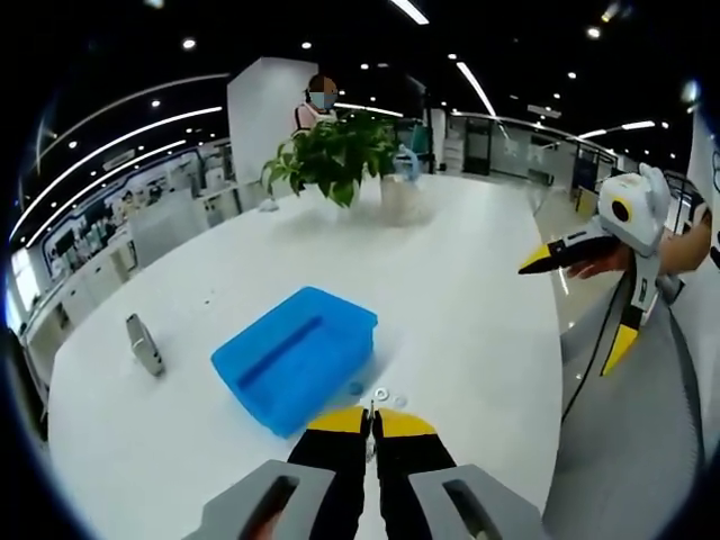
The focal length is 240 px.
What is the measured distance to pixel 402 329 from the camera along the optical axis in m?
0.32

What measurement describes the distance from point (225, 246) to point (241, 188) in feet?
8.61

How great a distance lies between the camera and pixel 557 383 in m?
0.21

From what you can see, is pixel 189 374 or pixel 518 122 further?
pixel 518 122

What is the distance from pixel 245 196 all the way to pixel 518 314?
3.23m

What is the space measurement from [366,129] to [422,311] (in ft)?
1.63

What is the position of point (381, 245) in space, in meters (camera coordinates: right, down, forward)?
(0.021, -0.103, 0.532)

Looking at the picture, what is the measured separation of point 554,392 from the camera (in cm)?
20.6

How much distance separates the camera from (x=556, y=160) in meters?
3.78

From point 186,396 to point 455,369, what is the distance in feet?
1.16

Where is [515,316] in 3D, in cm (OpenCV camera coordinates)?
(22.4, 4.0, 32.1)

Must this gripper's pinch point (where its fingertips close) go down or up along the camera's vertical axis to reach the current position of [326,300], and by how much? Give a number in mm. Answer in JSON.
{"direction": "up", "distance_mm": 46}

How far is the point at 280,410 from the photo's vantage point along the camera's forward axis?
6.89 inches

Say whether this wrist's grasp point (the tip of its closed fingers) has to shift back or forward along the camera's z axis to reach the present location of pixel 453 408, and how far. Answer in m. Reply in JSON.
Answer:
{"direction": "forward", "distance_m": 0.102}

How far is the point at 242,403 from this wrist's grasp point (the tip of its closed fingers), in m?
0.15

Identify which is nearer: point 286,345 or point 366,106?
point 286,345

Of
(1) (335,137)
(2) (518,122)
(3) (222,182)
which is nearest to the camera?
(1) (335,137)

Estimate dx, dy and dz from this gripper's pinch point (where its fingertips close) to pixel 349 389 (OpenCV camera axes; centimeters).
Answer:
(-2.9, 5.1, 13.1)

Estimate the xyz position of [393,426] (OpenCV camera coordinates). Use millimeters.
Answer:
(8, 55, 85)

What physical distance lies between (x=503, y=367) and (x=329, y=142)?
0.59m

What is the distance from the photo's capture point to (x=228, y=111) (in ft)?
7.49

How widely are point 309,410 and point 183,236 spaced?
1371 mm

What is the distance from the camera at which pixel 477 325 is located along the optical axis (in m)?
0.31

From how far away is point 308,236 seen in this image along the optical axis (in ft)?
1.99

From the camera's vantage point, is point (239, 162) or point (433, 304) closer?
point (433, 304)

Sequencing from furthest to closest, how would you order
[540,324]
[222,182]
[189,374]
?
[222,182] > [540,324] > [189,374]

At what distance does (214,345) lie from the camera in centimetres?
29.9
